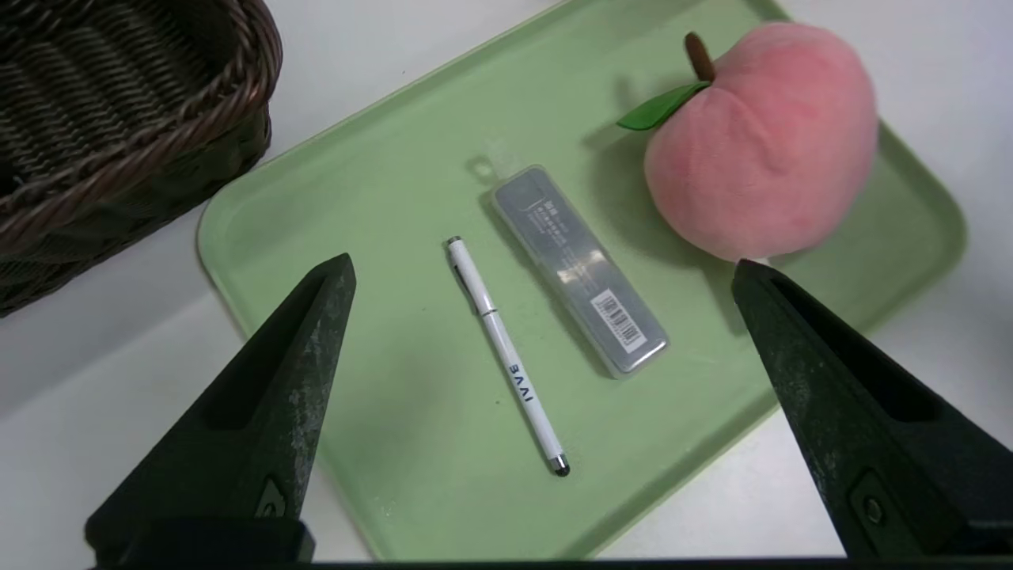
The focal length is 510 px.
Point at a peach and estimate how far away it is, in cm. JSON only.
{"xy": [760, 142], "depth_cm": 22.5}
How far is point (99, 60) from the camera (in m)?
0.296
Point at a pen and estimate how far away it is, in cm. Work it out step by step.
Location: (506, 357)
Endpoints: (450, 239), (564, 475)
Size in the image = √((564 − 450)² + (475 − 239)²) = 262 px
Physical size ≈ 13.8 cm
Distance from the camera = focal length × physical size ÷ size in the image = 510 × 13.8 ÷ 262 = 26.9 cm
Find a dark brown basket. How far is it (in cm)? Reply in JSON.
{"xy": [118, 118], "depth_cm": 29.2}
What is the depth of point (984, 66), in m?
0.341
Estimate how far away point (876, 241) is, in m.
0.304
